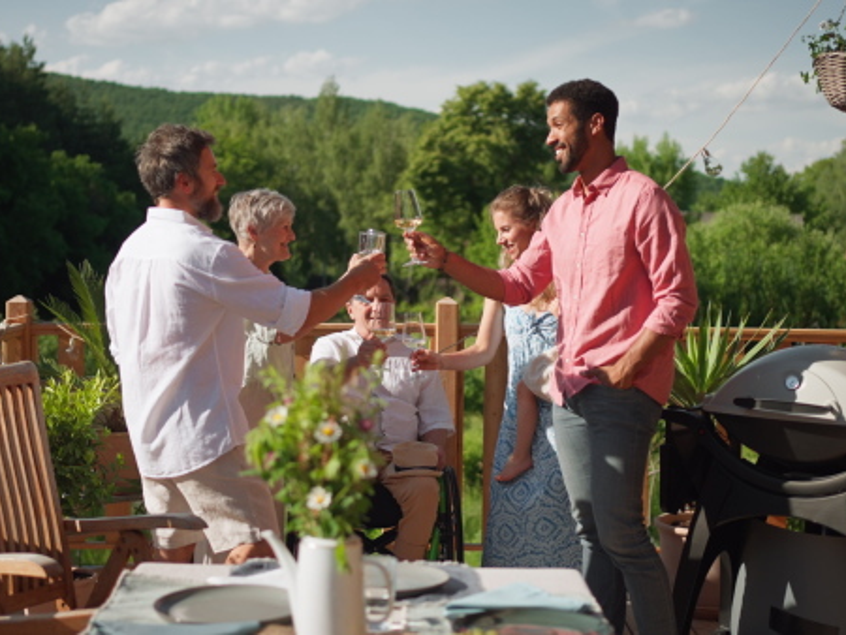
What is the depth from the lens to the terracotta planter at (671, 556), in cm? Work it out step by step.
Edge pixels: (674, 513), (713, 621)
Actual size across the line of sight ≈ 41.2 cm
Size in pixels = √((713 − 674)² + (621 − 513)²) = 115 px
Focal length ≈ 1280 px
Depth = focal length × actual size ÷ size in pixels = 1280 × 41.2 ÷ 115 = 458.6 cm
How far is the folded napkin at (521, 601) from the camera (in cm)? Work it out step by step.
Edge pixels: (446, 609), (589, 603)
Actual size across the line of sight ≈ 23.4 cm
Size in pixels = √((589 − 446)² + (609 − 603)²) = 143 px
Depth = focal length × actual size ÷ size in pixels = 1280 × 23.4 ÷ 143 = 209.5 cm
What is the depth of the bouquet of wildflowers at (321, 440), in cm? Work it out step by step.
Edge pixels: (323, 362), (323, 538)
Actual size across the line of sight ≈ 24.8 cm
Size in pixels = 538 − 362 = 176 px
Depth = focal length × actual size ÷ size in pixels = 1280 × 24.8 ÷ 176 = 180.4 cm
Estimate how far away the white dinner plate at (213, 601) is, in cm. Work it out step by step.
Edge pixels: (153, 603), (289, 603)
Actual size across the line of sight ≈ 22.0 cm
Size in pixels = 289 − 153 = 136 px
Depth = focal length × actual size ÷ size in pixels = 1280 × 22.0 ÷ 136 = 207.1 cm
